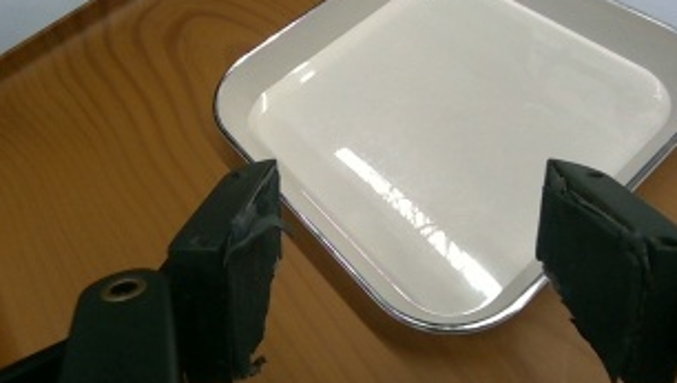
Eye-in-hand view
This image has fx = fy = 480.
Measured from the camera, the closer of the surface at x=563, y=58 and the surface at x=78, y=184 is the surface at x=563, y=58.
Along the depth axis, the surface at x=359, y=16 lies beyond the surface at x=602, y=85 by 1.6 inches.
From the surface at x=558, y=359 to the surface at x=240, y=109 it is 6.0 inches.
